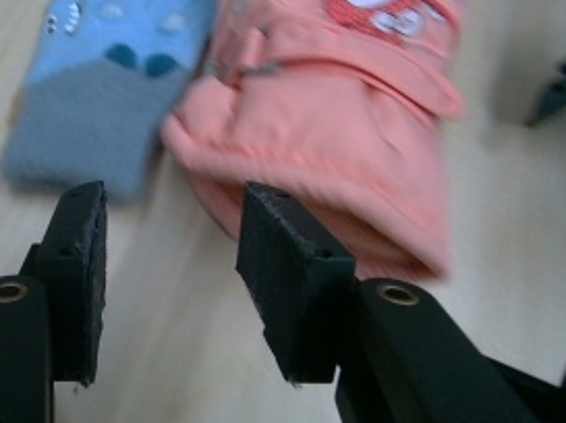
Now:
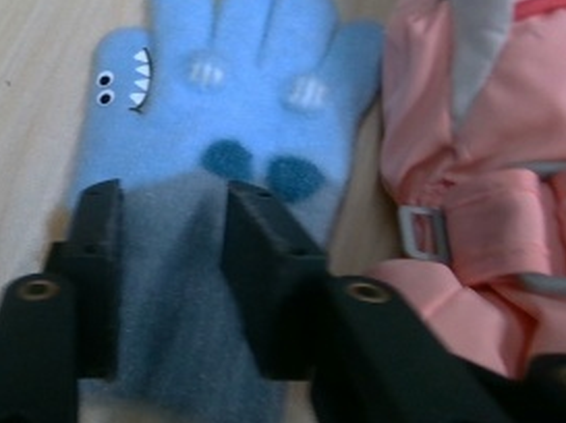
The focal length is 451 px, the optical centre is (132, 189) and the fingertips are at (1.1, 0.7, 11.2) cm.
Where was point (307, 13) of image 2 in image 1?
out of view
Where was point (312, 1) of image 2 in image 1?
out of view
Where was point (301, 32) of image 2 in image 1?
out of view
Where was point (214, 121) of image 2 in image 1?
[115, 36]
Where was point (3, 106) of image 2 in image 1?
out of view
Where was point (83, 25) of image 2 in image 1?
out of view
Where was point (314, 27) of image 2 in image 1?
out of view
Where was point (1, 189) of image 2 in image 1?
out of view
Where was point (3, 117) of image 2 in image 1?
out of view
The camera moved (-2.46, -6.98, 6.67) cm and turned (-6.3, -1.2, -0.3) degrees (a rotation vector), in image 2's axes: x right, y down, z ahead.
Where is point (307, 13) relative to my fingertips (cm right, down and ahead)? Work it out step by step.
In image 1: out of view, so can't triangulate
Estimated depth ~ 13.6 cm
Right of the camera = (x - centre x) * depth / focal length = (307 - 132) * 13.6 / 451 = 5.3 cm
Down from the camera = (y - centre y) * depth / focal length = (13 - 189) * 13.6 / 451 = -5.3 cm
From the fingertips = (right, down, depth) - fingertips = (5.3, -5.3, 13.6) - (1.1, 0.7, 11.2) = (4.2, -6.0, 2.4) cm
Between the fingers? no
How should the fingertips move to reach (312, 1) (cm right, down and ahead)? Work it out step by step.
In image 1: out of view, so can't triangulate
Estimated depth ~ 13.7 cm
Right of the camera = (x - centre x) * depth / focal length = (312 - 132) * 13.7 / 451 = 5.5 cm
Down from the camera = (y - centre y) * depth / focal length = (1 - 189) * 13.7 / 451 = -5.7 cm
From the fingertips = (right, down, depth) - fingertips = (5.5, -5.7, 13.7) - (1.1, 0.7, 11.2) = (4.4, -6.4, 2.5) cm
Between the fingers? no
